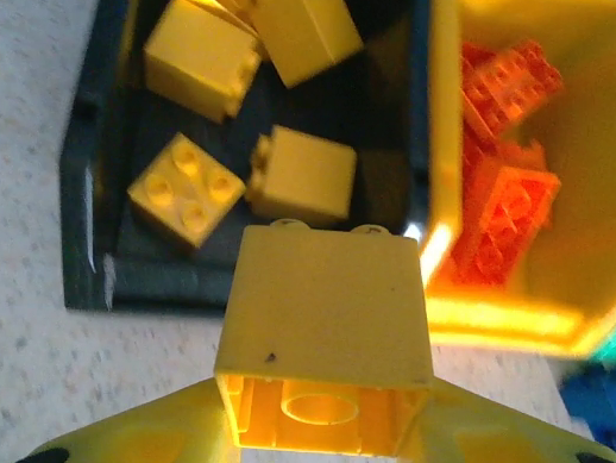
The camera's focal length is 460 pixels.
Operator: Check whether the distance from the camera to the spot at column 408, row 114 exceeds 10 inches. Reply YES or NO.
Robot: NO
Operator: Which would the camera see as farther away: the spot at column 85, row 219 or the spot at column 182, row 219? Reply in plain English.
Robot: The spot at column 182, row 219, by depth.
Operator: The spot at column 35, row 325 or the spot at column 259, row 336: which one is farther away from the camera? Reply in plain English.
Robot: The spot at column 35, row 325 is the farther one.
